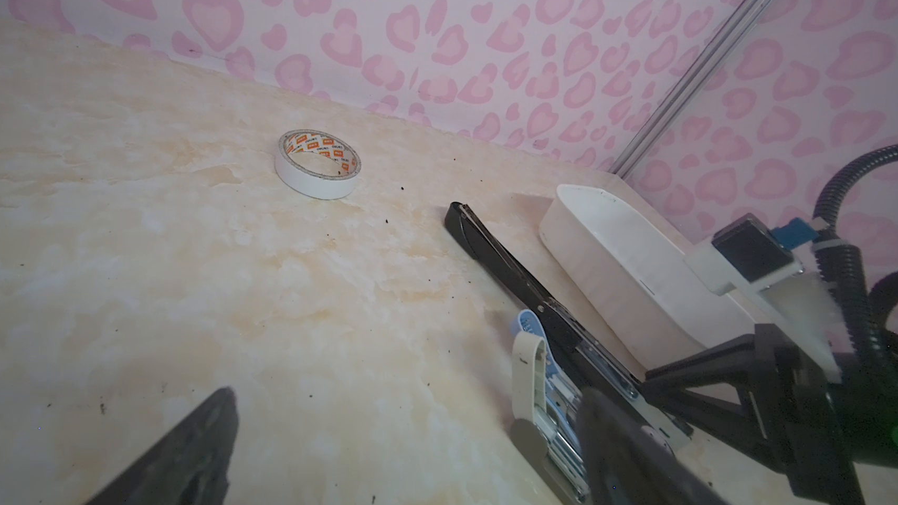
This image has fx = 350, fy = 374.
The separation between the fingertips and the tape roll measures 36.0 cm.
